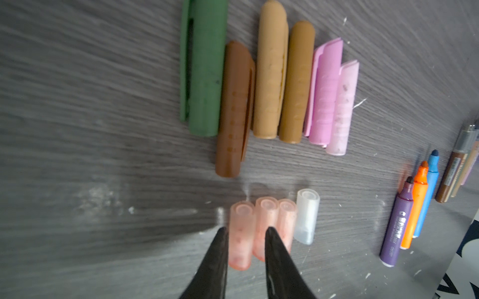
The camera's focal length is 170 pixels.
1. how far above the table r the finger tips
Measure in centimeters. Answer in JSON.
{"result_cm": 1.6}
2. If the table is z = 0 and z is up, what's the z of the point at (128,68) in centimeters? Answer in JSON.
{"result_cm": 0.0}
